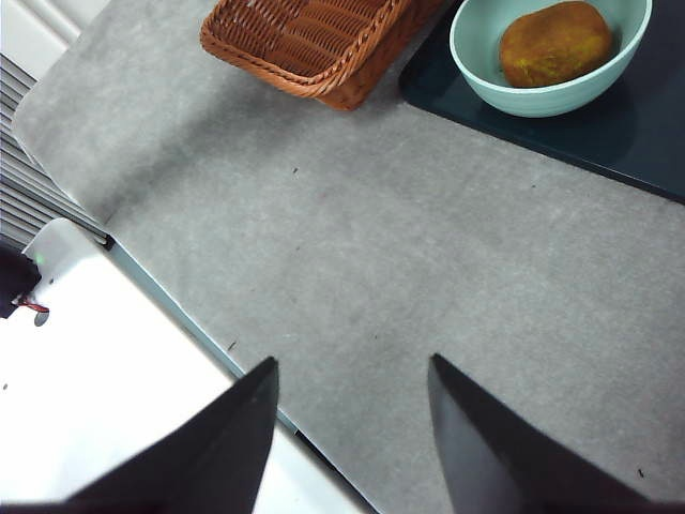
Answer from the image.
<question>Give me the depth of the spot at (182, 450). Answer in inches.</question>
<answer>3.1 in</answer>
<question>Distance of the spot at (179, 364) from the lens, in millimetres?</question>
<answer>384 mm</answer>
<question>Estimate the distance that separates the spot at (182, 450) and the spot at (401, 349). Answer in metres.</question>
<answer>0.250 m</answer>
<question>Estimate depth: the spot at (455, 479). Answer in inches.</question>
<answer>3.9 in</answer>
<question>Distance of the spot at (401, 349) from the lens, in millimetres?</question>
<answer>320 mm</answer>
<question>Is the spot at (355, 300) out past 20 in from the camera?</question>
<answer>No</answer>
